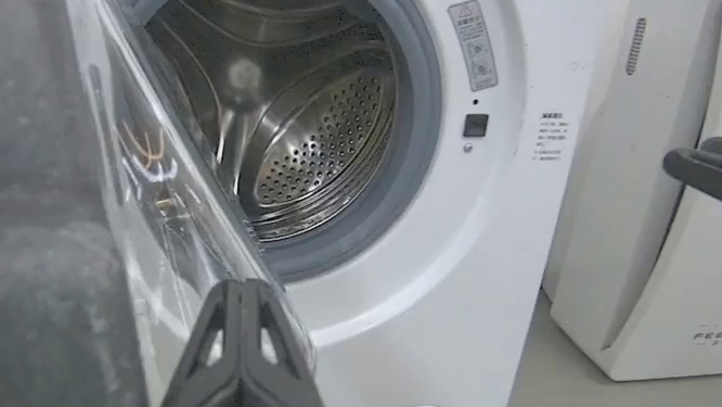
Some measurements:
How much more distant from the viewpoint is the point at (189, 13) than the point at (469, 359)? [cm] Tell me briefly. 15.1 centimetres, approximately.
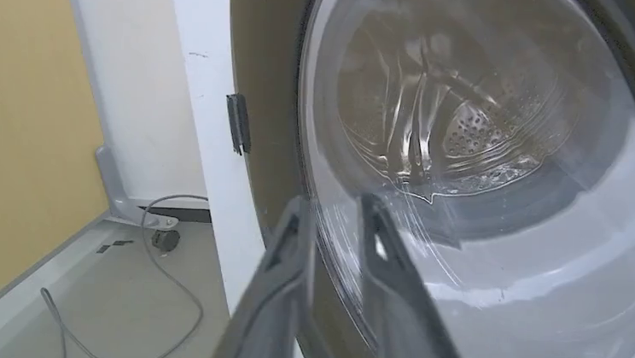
How much more distant from the viewpoint is the point at (121, 67) than the point at (21, 208)? [cm] Tell me briefly. 14.7 centimetres, approximately.
